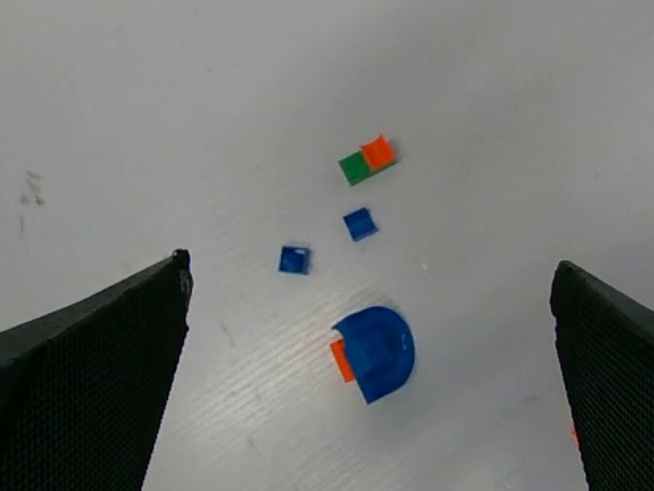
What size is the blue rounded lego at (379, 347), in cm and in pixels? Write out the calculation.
Real span: about 4.9 cm
Endpoints: (363, 311), (398, 388)
Span in the image = sqrt((398 - 363)^2 + (388 - 311)^2) = 85 px
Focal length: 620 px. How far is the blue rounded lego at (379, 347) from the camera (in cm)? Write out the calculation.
Depth = focal length * real span / span in the image = 620 * 4.9 / 85 = 35.7 cm
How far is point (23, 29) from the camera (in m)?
0.426
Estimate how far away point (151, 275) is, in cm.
12.7
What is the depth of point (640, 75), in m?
0.399
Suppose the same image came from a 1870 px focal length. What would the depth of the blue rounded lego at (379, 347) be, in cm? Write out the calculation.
Depth = focal length * real span / span in the image = 1870 * 4.9 / 85 = 107.8 cm
